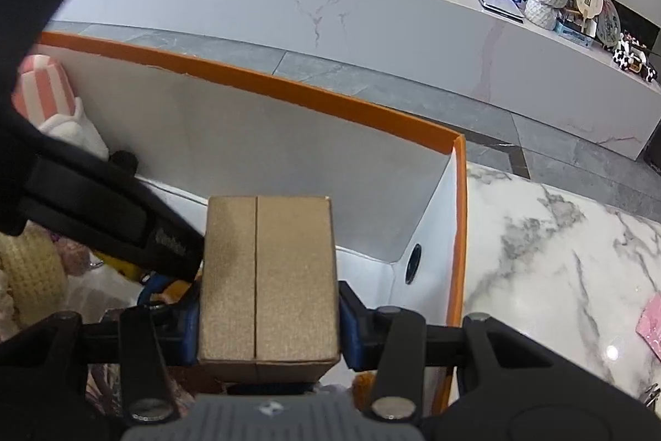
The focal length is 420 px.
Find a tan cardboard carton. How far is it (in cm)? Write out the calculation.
Pixel: (270, 280)
Edge pixels: (200, 289), (337, 289)
Size in pixels = 337 - 200 = 137 px
Real size ≈ 3.8 cm
Depth = focal length * real size / size in pixels = 420 * 3.8 / 137 = 11.6 cm
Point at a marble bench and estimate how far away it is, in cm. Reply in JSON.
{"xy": [583, 261], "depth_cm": 27.8}
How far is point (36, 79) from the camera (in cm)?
21.4
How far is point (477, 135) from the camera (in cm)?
107.1
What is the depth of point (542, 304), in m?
0.248
